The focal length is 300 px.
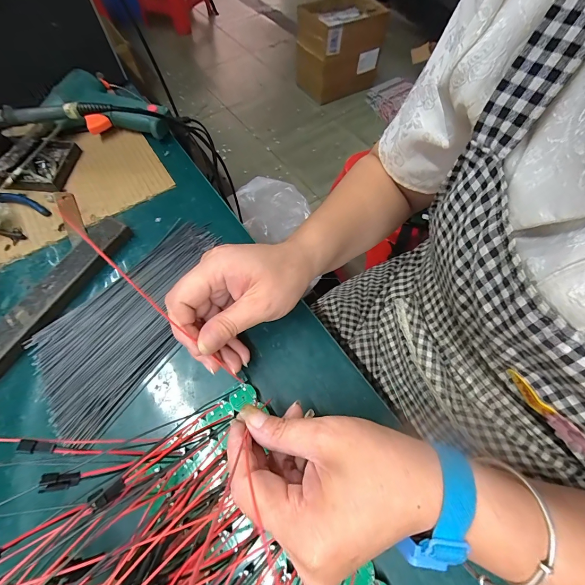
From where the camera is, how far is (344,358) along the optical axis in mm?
268

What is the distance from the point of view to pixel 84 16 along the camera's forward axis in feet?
1.22

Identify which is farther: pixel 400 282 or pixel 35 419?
pixel 400 282

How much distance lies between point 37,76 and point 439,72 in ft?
1.84

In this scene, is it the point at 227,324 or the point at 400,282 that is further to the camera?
the point at 400,282

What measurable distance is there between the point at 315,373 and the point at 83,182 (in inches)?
14.03

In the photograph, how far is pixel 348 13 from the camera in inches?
62.39

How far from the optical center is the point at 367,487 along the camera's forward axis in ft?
0.47

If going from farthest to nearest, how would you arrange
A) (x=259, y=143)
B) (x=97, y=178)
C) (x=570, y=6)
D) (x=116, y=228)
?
1. (x=259, y=143)
2. (x=97, y=178)
3. (x=116, y=228)
4. (x=570, y=6)

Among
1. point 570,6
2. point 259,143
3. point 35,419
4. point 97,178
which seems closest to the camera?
point 570,6

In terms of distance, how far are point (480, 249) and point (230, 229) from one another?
9.39 inches

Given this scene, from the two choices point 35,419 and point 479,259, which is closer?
point 479,259

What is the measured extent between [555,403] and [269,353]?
0.677ft

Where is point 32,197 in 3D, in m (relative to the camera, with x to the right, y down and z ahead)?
(-0.313, -0.114, 0.361)

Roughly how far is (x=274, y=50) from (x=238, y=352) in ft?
7.80

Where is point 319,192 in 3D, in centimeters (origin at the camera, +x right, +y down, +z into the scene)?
(12.0, -43.8, 131.6)

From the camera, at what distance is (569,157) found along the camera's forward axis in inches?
6.26

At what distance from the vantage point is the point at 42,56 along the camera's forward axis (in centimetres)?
41.4

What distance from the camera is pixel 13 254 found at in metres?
0.32

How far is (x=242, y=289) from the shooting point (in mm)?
221

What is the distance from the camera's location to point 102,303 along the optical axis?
0.29 m

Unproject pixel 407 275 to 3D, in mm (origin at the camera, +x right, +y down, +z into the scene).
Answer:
(149, -22, 391)

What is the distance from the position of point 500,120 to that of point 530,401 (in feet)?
0.61
